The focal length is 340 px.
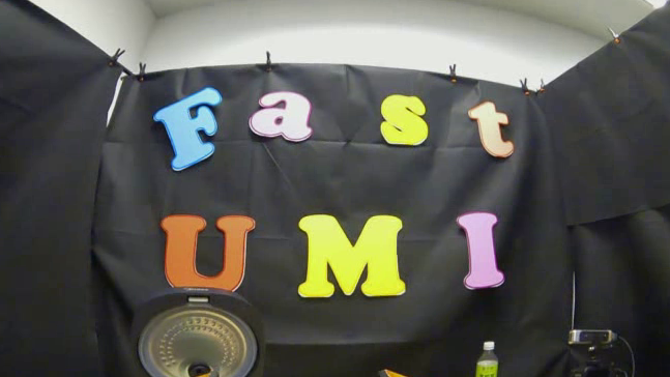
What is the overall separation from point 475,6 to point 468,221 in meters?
1.91

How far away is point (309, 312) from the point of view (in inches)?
35.88

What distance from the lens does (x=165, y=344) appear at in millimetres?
412

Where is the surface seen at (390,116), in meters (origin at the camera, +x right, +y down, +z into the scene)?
(0.208, -0.306, 1.190)

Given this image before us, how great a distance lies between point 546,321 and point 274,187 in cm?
107.2

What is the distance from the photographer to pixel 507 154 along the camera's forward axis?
1.14 metres

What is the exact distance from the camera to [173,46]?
1570 mm

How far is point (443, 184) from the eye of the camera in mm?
1096

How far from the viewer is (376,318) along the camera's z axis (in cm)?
92.3

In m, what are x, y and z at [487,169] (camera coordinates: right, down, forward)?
(0.558, -0.095, 1.124)

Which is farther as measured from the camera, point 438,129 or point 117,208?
point 438,129

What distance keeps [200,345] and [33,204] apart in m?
0.75

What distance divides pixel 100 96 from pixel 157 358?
1.09 meters

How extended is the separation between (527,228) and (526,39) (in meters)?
1.53

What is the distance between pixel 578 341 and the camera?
0.81m

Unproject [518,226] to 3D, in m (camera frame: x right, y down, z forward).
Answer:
(0.661, 0.130, 1.051)

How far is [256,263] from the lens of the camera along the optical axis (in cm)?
94.9

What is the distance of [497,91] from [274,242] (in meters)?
1.15

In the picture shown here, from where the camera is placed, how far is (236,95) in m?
1.16

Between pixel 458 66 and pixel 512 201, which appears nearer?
pixel 512 201
